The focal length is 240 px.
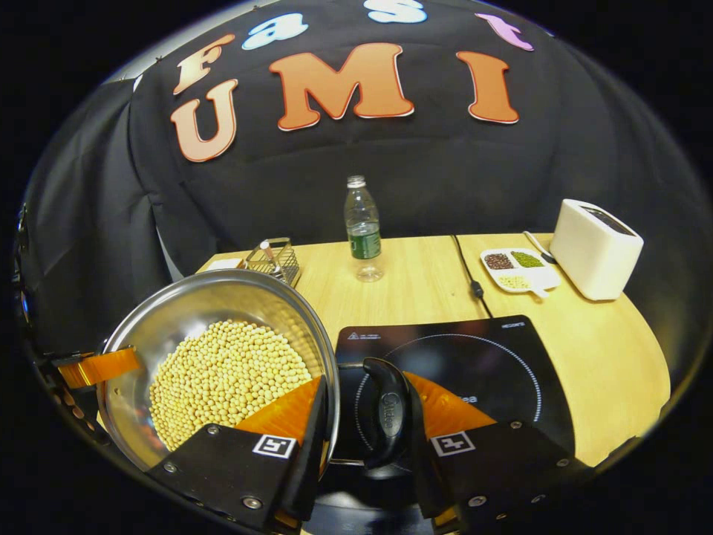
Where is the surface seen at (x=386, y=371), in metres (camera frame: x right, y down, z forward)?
(0.017, 0.066, 0.120)

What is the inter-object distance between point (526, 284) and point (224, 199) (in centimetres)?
87.3

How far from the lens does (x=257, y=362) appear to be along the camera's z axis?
0.194 metres

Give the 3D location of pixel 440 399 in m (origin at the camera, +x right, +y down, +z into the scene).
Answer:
(0.040, 0.072, 0.094)

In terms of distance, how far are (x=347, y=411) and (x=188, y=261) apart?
98.0 cm

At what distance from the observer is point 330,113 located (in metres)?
0.505

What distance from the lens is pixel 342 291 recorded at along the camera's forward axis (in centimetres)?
47.4

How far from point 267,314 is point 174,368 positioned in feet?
0.456

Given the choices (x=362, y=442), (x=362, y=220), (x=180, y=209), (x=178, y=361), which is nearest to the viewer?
(x=362, y=442)

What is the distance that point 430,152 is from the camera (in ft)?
1.791

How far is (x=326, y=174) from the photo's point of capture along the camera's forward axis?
62.3 centimetres

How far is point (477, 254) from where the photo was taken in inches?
20.00

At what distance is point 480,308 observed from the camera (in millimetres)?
366

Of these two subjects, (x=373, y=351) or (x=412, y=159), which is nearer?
(x=373, y=351)

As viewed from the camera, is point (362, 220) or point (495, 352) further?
point (362, 220)

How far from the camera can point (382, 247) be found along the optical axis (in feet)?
2.026

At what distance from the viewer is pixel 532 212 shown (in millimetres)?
589

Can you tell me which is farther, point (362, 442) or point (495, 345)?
point (495, 345)

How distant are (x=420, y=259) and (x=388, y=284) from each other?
4.61 inches

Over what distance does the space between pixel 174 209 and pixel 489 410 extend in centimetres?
105.4

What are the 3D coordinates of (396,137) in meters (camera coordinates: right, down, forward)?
(0.102, -0.387, 0.532)

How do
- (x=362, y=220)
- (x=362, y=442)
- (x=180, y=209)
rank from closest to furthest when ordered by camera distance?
(x=362, y=442) → (x=362, y=220) → (x=180, y=209)

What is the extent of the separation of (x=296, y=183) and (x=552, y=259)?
0.718 metres
